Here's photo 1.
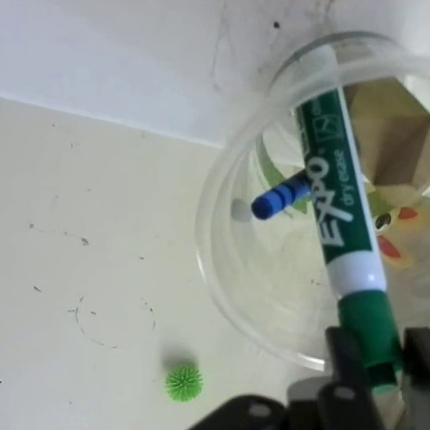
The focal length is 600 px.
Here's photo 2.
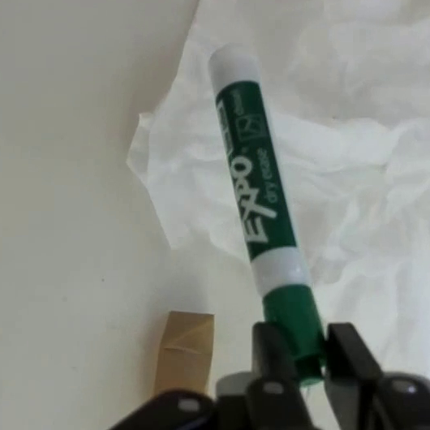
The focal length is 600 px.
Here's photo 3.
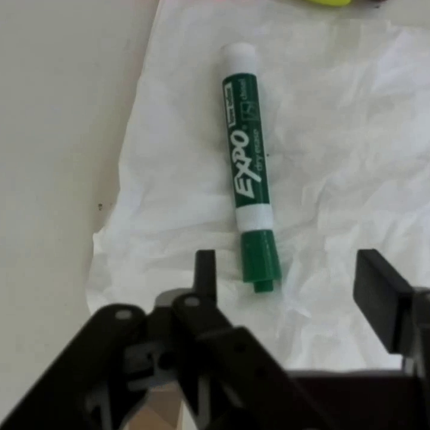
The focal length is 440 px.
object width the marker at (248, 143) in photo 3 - 0.6 in
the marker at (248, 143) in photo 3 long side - 4.7 in
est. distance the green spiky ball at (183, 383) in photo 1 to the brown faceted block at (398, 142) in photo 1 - 18.0 in
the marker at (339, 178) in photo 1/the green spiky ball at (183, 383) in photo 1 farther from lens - the green spiky ball
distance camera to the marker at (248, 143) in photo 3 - 7.8 in
